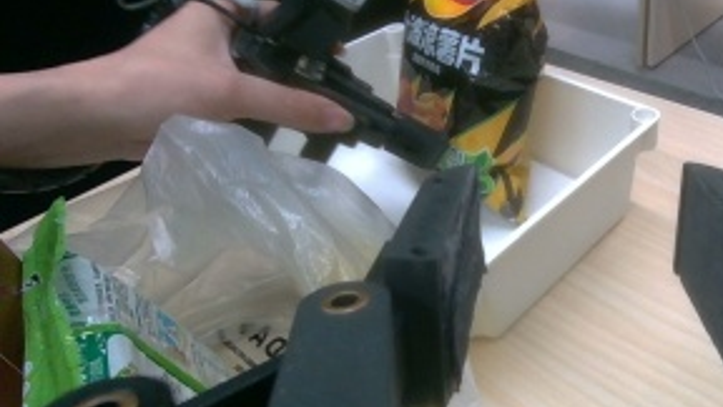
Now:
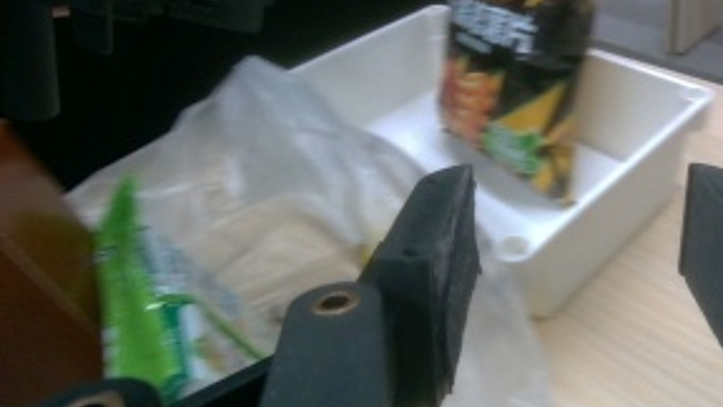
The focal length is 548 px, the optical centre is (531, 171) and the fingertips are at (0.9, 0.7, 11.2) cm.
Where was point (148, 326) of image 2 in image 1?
[68, 359]
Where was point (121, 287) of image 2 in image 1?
[42, 319]
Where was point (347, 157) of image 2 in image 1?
[276, 202]
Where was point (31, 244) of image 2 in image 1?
out of view
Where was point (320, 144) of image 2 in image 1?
[247, 192]
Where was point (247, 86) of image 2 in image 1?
[171, 144]
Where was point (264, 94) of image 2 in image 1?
[189, 149]
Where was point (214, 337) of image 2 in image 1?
[143, 368]
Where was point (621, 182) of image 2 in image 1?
[573, 200]
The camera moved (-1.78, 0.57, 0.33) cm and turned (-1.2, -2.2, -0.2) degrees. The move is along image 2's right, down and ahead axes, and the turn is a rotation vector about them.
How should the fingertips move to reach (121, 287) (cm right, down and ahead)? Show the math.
Match in image 1: (42, 319)
Lens distortion: small
Corrected for the turn = (42, 319) rotated by (1.2, 2.2, 0.2) degrees = (81, 301)
Parallax in x = 81 - 121 = -40 px
Pixels from centre = 81 - 531 = -450 px
Depth = (focal length * move right - pixels from centre * move ahead) / parallax = (548 * (-1.78) - (-450) * 0.33) / (-40) = (-975.44 - (-148.5)) / (-40) = -826.94 / (-40) = 20.7 cm
Right of the camera = (x - centre x) * depth / focal length = (121 - 531) * 20.7 / 548 = -15.5 cm
Down from the camera = (y - centre y) * depth / focal length = (287 - 171) * 20.7 / 548 = 4.4 cm
From the fingertips = (right, down, depth) - fingertips = (-15.5, 4.4, 20.7) - (0.9, 0.7, 11.2) = (-16.4, 3.7, 9.5) cm
If I closed now, would that point be between the fingertips? no
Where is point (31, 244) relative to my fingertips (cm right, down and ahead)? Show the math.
Match in image 1: out of view, so can't triangulate
Estimated depth ~ 18.2 cm
Right of the camera ~ -16.8 cm
Down from the camera ~ 2.5 cm
From the fingertips = (right, down, depth) - fingertips = (-16.8, 2.5, 18.2) - (0.9, 0.7, 11.2) = (-17.7, 1.8, 7.0) cm
If I closed now, would that point be between the fingertips? no
